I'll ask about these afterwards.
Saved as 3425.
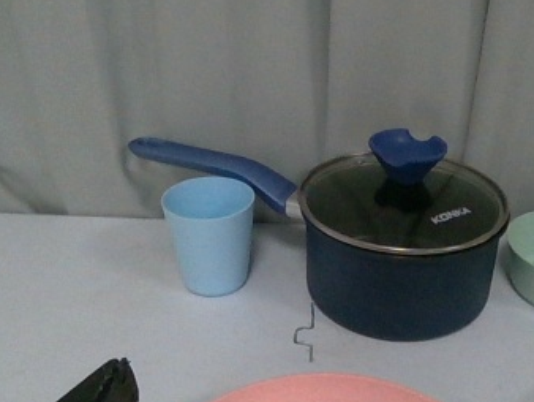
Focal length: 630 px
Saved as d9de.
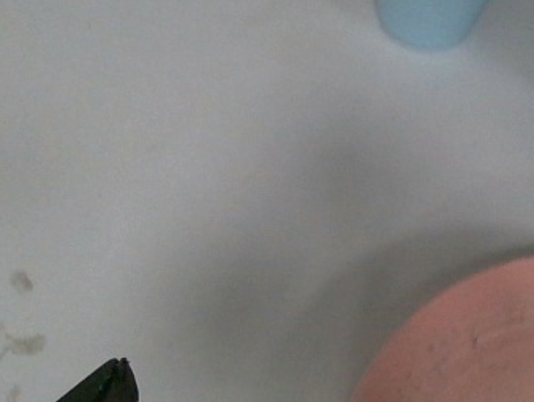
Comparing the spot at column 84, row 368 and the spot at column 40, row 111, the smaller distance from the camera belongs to the spot at column 84, row 368.
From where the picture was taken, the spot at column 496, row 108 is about 34.6 cm away.
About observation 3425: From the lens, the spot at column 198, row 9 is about 52.5 cm away.
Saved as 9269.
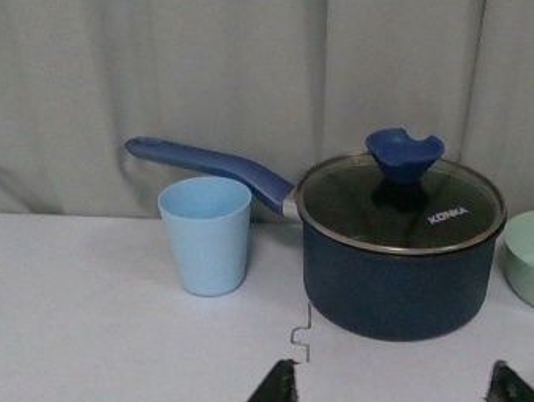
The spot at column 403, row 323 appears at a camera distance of 47.9 cm.
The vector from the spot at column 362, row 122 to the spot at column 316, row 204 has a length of 10.7 cm.
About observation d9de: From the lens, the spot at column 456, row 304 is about 26.5 cm away.
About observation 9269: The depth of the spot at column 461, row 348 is 48.3 cm.
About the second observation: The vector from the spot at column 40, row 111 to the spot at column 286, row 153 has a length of 13.5 cm.
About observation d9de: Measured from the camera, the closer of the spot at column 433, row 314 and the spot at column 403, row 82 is the spot at column 433, row 314.
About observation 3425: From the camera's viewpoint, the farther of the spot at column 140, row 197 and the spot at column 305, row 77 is the spot at column 140, row 197.
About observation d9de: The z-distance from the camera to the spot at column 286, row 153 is 33.5 cm.
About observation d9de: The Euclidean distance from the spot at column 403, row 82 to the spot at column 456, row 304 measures 14.3 cm.
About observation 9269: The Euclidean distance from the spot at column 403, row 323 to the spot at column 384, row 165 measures 12.3 cm.
